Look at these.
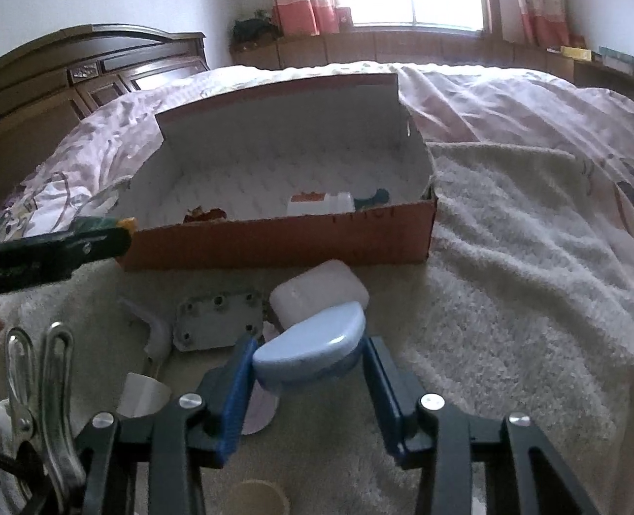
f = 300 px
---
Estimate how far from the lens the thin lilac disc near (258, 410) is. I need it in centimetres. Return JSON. {"value_cm": 14.9}
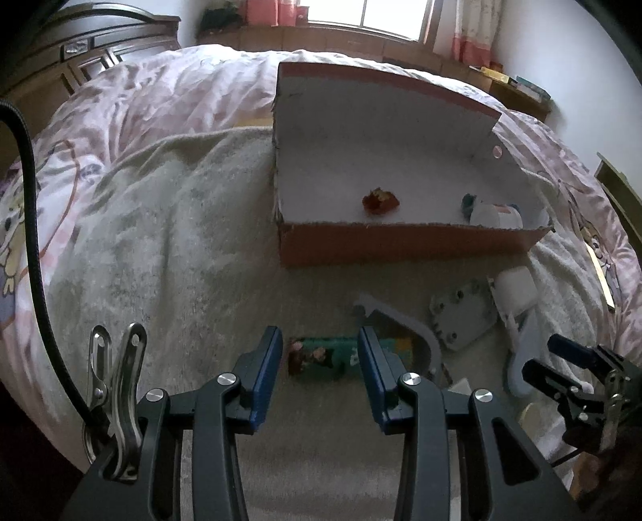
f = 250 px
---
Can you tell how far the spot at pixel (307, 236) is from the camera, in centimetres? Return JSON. {"value_cm": 14.0}
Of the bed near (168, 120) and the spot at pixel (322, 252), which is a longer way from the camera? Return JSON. {"value": "bed near (168, 120)"}
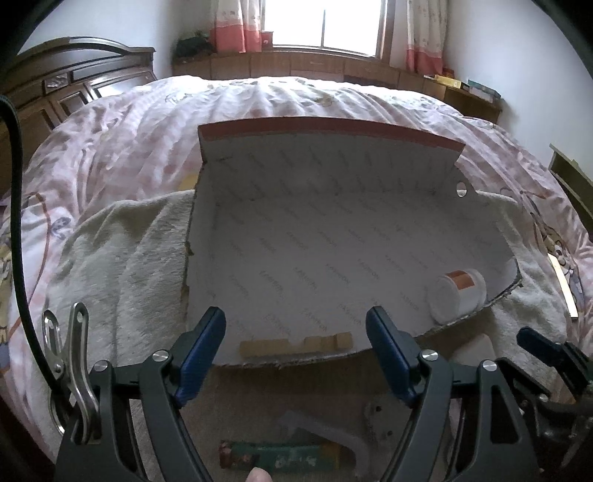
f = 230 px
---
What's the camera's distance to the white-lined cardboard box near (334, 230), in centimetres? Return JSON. {"value_cm": 21.2}
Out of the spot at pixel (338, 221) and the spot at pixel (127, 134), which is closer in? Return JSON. {"value": "spot at pixel (338, 221)"}
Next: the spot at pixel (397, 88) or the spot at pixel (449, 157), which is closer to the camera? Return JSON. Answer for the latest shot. {"value": "spot at pixel (449, 157)"}
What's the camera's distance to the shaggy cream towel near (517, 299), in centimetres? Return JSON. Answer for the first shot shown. {"value_cm": 16.8}
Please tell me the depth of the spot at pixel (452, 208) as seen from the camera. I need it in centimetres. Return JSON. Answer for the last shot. {"value_cm": 23.4}
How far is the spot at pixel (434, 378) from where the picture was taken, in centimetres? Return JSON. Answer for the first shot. {"value_cm": 14.8}
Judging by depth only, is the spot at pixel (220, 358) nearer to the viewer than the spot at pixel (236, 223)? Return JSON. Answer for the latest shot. {"value": true}
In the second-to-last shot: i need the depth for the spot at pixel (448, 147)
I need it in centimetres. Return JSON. {"value_cm": 26.8}
